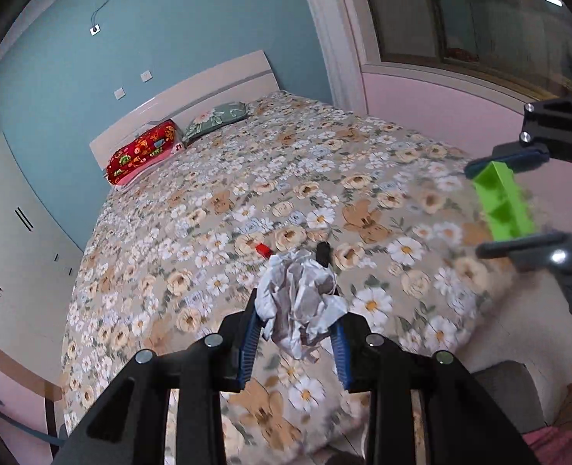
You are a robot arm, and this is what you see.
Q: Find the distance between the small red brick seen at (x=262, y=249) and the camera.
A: 59.0 centimeters
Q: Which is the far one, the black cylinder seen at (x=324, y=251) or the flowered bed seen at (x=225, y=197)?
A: the flowered bed
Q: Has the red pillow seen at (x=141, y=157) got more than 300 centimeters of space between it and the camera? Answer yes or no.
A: no
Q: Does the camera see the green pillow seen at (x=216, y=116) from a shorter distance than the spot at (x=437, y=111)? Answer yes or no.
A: no
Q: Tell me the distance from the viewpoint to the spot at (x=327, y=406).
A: 31.7 centimeters
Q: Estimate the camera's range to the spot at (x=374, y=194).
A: 62.0 centimeters
